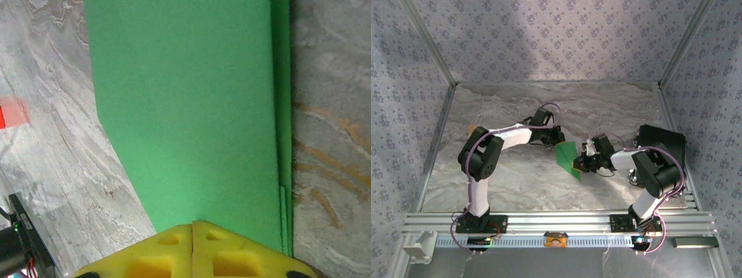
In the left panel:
The estimated distance from the spot at <298, 86> to the sheet seen at <181, 84> is 36 mm.
The range from the camera to the sheet seen at <181, 84> is 85 mm.
Of the spot at <49, 142> and the spot at <91, 34>, the shallower in depth is the spot at <91, 34>.
The spot at <62, 2> lies at roughly 139 mm from the camera.
As the crow flies, the spot at <62, 2> to the spot at <49, 142> is 116 mm.
